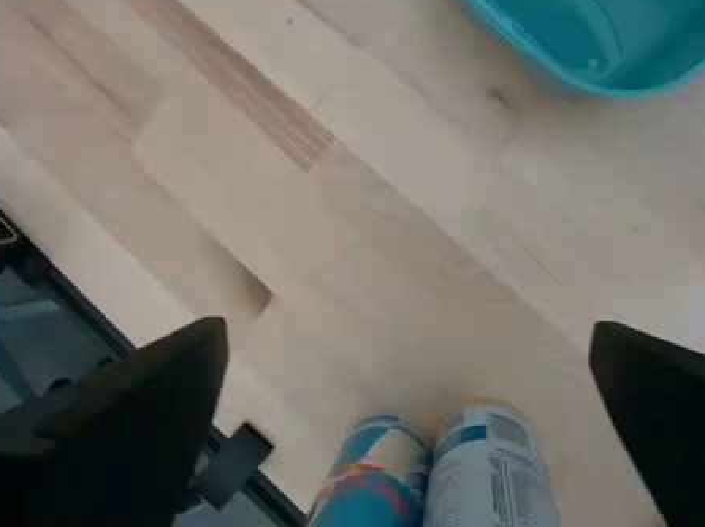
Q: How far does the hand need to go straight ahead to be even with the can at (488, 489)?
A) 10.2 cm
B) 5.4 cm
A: B
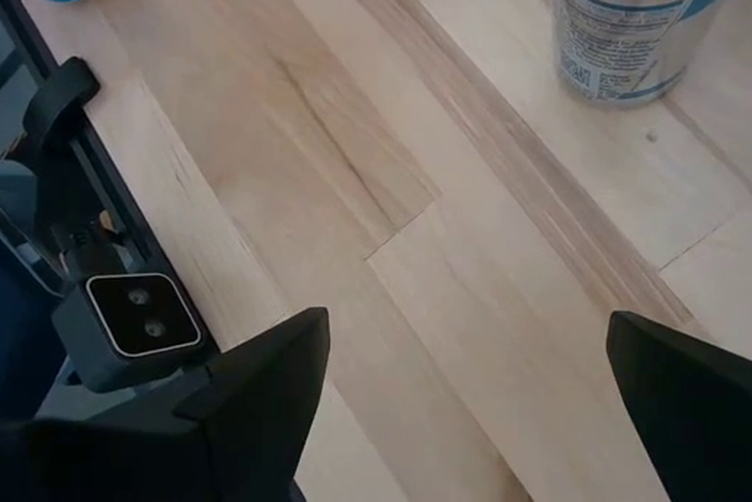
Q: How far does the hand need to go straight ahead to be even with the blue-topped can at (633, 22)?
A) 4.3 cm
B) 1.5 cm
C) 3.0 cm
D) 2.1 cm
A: A
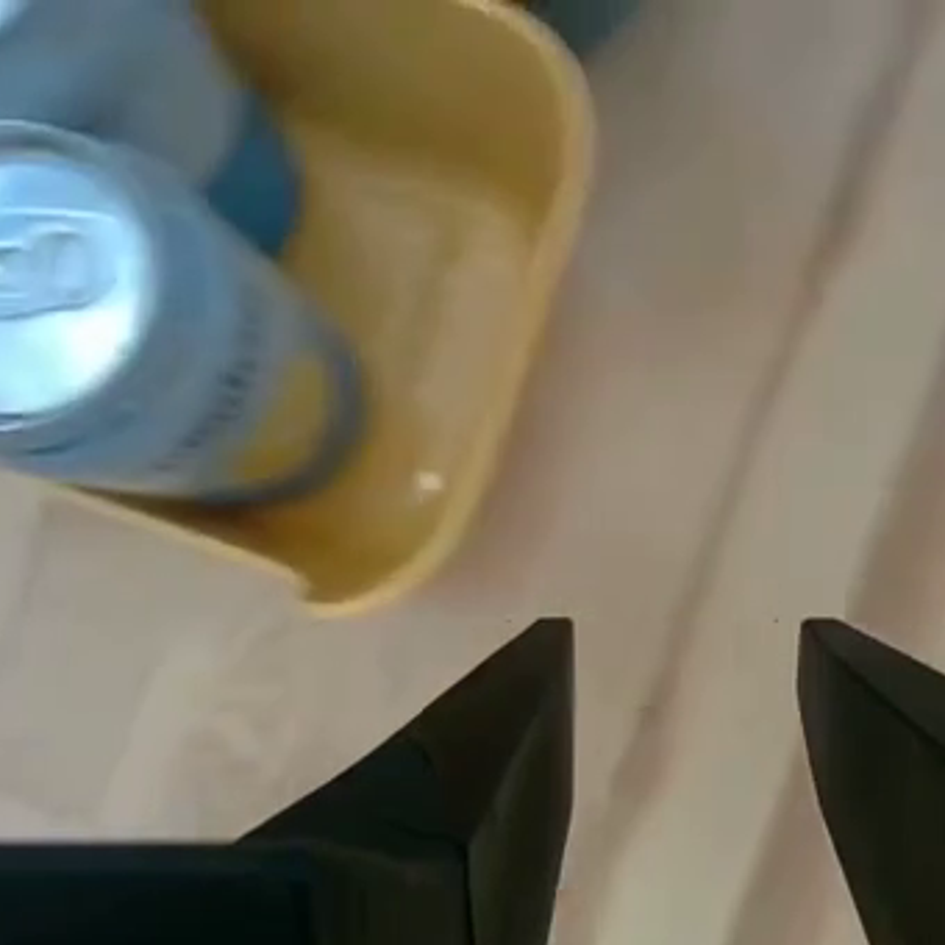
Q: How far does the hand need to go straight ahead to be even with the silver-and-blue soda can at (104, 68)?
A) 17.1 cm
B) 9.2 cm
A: B
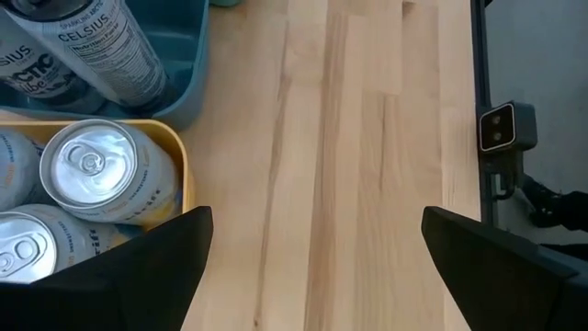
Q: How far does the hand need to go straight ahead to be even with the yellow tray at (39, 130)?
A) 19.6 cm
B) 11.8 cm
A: B
